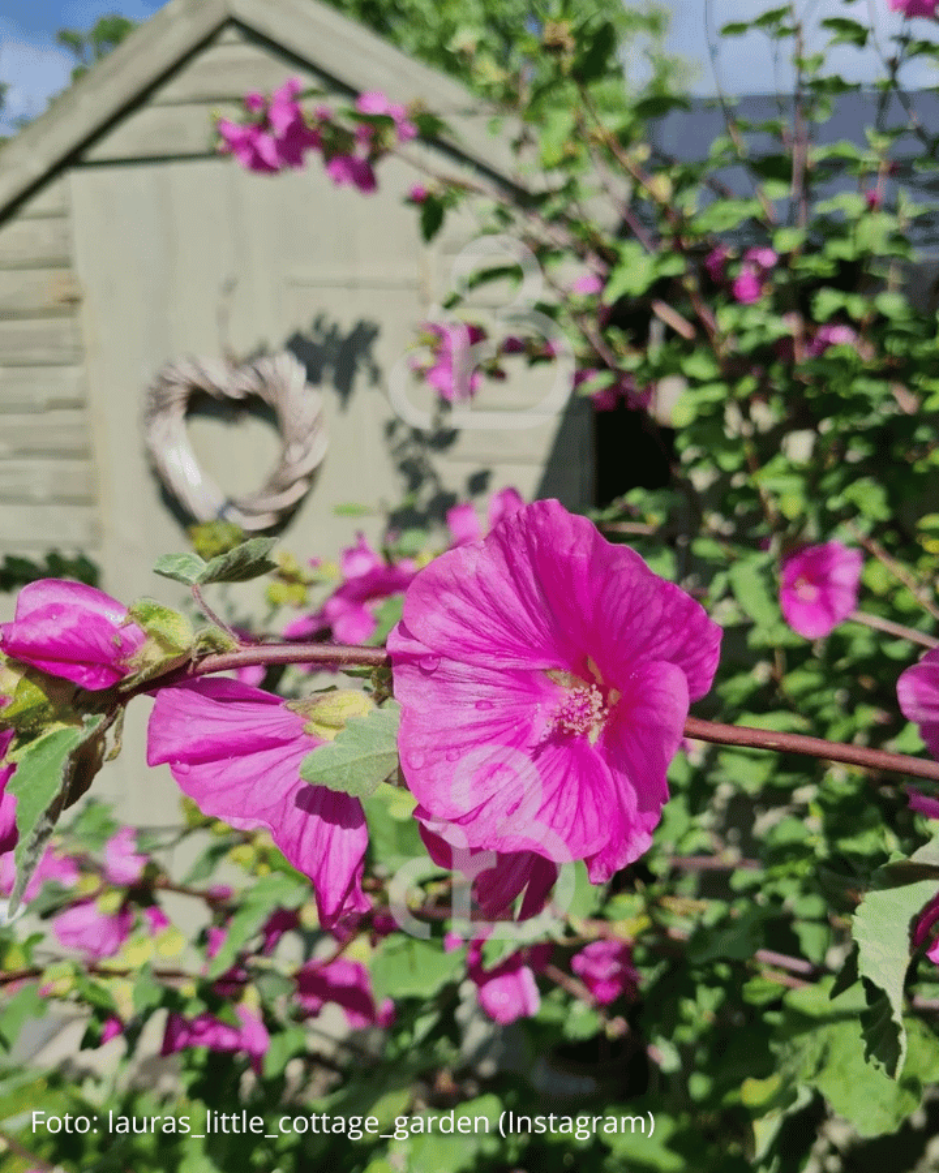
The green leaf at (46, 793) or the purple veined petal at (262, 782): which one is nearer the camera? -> green leaf
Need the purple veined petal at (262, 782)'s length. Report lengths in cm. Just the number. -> 6.3
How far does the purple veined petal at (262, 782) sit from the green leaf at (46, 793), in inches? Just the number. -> 1.9
